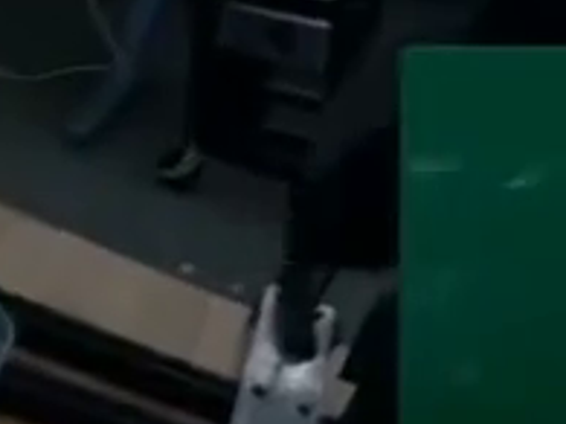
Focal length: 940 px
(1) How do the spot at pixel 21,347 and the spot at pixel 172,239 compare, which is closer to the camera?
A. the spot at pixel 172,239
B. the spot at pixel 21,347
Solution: B
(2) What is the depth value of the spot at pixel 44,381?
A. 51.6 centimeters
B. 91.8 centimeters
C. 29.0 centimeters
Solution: A
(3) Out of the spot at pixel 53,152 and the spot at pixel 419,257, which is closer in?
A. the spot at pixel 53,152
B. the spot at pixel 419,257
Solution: B
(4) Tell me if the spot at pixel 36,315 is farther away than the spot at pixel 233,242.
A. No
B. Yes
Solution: A
